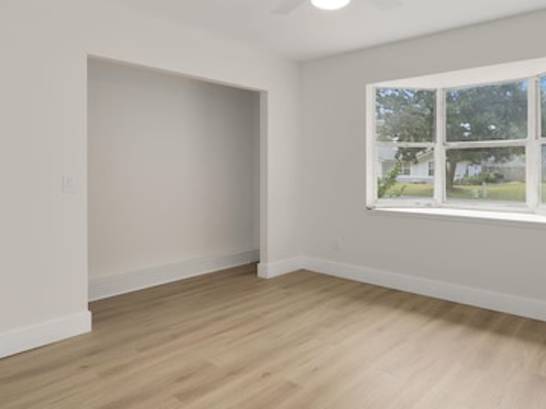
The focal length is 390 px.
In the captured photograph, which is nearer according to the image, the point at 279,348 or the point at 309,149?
the point at 279,348

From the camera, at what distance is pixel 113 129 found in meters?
3.98

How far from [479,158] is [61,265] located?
12.7 ft

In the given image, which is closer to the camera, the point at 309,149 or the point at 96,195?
the point at 96,195

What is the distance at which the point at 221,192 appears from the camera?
4937 mm

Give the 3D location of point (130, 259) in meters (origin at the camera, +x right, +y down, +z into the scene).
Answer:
(-1.43, 0.53, 4.21)

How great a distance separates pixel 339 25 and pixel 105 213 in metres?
2.86

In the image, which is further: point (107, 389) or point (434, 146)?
point (434, 146)

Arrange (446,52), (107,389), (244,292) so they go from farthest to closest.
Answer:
(244,292)
(446,52)
(107,389)

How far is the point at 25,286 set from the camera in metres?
2.87

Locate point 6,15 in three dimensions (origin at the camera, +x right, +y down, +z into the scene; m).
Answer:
(-1.73, -1.26, 2.64)

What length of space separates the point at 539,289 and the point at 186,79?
4041 millimetres

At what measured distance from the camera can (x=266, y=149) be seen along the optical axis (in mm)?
4375

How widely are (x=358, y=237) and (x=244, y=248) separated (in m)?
1.65

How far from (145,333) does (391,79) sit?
3.20 meters

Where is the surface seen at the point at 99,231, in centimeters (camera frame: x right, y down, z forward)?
(-165, 24, 399)

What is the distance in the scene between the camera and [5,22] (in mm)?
2645

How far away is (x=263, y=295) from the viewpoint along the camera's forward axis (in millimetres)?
3875

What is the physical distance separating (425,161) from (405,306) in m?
1.66

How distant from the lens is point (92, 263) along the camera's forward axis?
3957 mm

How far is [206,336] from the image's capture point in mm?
3001

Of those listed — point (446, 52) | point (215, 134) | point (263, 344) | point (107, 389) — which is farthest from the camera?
point (215, 134)

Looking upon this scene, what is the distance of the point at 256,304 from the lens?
3.63 m
